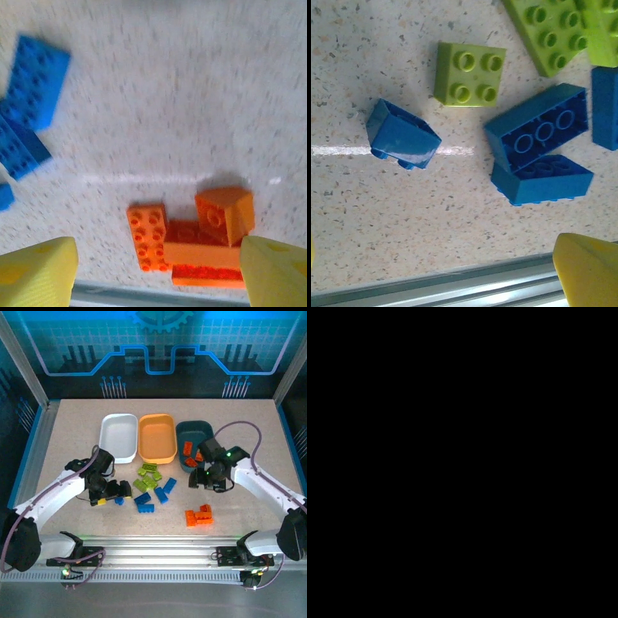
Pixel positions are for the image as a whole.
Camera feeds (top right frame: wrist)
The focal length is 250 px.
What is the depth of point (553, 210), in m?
0.231
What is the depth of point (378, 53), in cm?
13.0
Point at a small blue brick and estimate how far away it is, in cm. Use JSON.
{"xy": [402, 134], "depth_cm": 11.9}
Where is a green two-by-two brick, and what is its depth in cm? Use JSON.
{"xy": [469, 73], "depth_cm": 12.9}
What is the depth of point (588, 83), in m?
0.180
